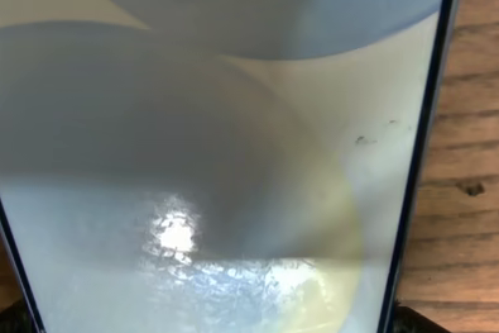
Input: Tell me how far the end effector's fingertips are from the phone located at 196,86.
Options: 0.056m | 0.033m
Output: 0.056m
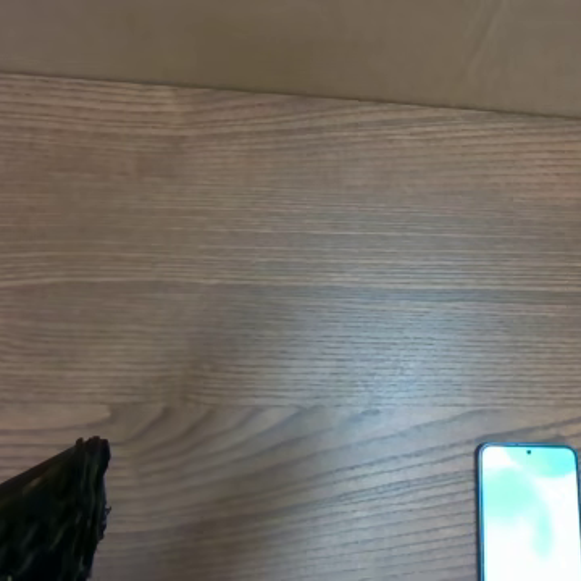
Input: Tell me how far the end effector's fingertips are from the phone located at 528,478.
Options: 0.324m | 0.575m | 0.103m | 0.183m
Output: 0.324m
